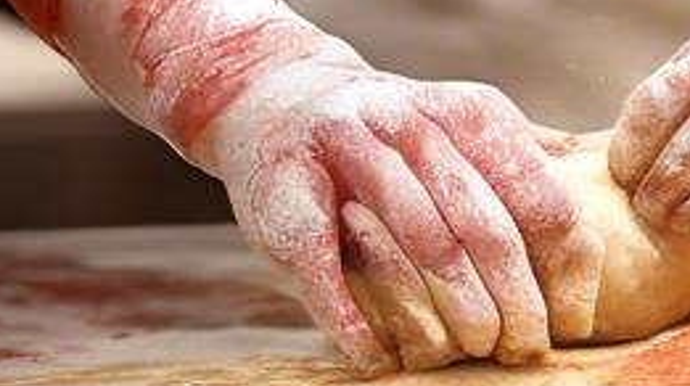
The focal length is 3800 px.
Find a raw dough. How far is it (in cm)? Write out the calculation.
Position in the image: (635, 255)
Edge pixels: (577, 149), (672, 323)
Size in pixels = sqrt((672 - 577)^2 + (323 - 149)^2) = 198 px
True size: about 8.0 cm
Depth = focal length * true size / size in pixels = 3800 * 8.0 / 198 = 153.5 cm
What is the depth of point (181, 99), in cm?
148.5
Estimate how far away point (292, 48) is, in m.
1.482
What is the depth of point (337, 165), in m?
1.457
